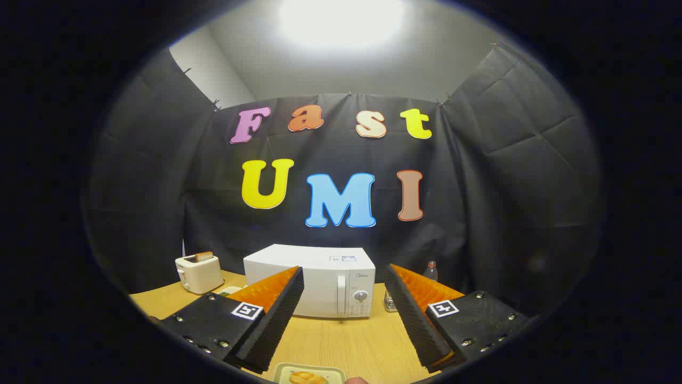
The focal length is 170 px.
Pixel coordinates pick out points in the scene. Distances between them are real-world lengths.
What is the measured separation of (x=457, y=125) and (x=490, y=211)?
2.032 ft

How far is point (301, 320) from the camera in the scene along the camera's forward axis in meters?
0.409

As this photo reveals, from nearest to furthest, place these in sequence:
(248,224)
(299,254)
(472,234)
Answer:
(299,254)
(472,234)
(248,224)

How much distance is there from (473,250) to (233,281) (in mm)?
1194

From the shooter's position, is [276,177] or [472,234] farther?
[276,177]

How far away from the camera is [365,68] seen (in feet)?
5.288

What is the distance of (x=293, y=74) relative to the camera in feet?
5.746

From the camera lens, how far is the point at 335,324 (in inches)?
15.88

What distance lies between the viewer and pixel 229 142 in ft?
2.977

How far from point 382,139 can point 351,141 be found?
0.174 m

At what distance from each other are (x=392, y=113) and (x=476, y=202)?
78.2 centimetres

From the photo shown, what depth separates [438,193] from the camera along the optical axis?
0.838 meters

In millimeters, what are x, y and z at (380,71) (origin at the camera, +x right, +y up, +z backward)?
(443, 1873, -1631)

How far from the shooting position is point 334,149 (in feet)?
2.991

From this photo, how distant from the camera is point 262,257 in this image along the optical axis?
0.468 m

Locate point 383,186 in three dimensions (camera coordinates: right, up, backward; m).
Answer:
(0.191, 0.069, -0.869)

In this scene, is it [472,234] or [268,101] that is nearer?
[472,234]
